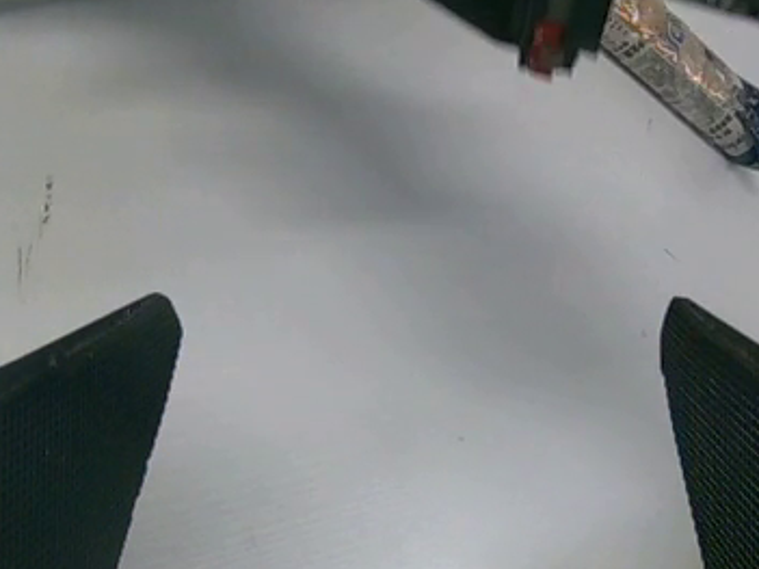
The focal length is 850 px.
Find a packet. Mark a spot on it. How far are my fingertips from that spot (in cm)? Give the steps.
Where the fingertips would meet: pixel (412, 308), depth ≈ 14.9 cm
Packet: pixel (647, 37), depth ≈ 59.0 cm
Ahead = object depth − fingertip depth = 59.0 − 14.9 = 44.1 cm
Right of the fingertips ≈ 14.5 cm
Down from the fingertips ≈ -13.9 cm
Straight-line distance = √(ahead² + right² + down²) = √(44.1² + 14.5² + (-13.9)²) = 48.5 cm
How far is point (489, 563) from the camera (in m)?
0.420
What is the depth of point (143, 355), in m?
0.137
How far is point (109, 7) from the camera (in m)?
0.361
